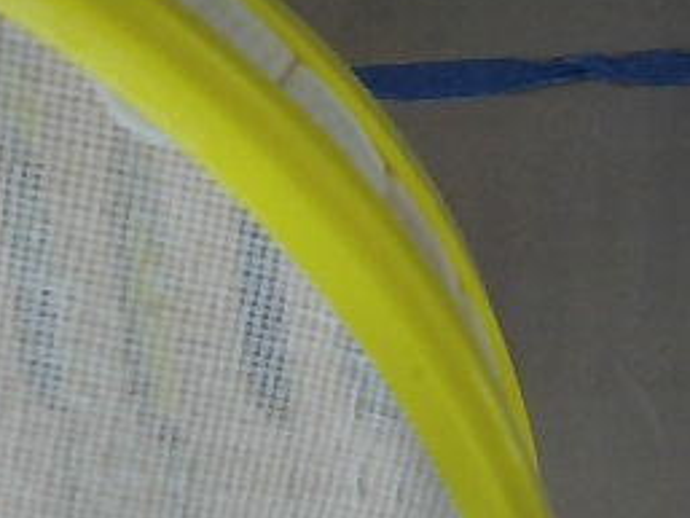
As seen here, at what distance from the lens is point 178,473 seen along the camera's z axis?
152 millimetres

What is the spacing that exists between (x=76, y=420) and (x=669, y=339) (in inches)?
9.03

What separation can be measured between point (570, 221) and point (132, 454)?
208mm

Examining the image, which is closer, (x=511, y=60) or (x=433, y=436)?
(x=433, y=436)

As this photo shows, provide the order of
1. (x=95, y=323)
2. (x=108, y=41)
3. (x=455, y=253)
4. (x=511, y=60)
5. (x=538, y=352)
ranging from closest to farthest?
(x=108, y=41) < (x=455, y=253) < (x=95, y=323) < (x=511, y=60) < (x=538, y=352)

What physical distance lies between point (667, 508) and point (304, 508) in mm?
237

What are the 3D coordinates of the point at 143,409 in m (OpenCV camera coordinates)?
(-0.024, 0.018, 0.151)

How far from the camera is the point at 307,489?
0.15 m

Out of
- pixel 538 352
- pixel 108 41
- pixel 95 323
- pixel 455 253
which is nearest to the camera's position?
pixel 108 41

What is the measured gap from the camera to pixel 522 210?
0.34 metres

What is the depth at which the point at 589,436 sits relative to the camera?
1.164 ft

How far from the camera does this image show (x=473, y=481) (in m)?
0.11

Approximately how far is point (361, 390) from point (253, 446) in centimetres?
1.6

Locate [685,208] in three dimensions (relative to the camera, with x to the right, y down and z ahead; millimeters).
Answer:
(94, -14, 337)

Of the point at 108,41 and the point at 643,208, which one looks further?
the point at 643,208

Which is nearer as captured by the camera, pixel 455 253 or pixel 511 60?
pixel 455 253

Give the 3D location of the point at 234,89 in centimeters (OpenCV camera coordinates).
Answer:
(-0.9, -1.4, 10.3)

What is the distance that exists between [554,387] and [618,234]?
0.05 m

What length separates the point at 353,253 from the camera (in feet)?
0.34

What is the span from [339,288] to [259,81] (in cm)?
1.9

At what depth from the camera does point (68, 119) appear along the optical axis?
13.8 cm

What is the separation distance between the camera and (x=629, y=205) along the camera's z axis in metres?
0.34

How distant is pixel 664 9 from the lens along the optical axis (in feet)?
1.06
